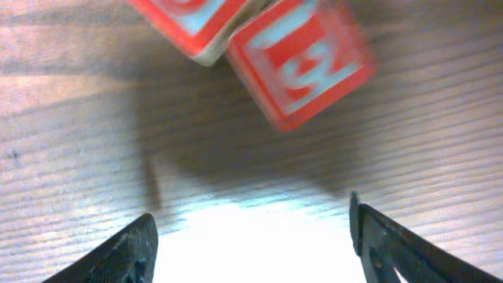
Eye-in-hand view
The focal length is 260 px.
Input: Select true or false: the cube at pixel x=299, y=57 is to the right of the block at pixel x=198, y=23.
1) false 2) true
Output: 2) true
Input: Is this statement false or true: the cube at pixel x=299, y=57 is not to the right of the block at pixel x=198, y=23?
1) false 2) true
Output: 1) false
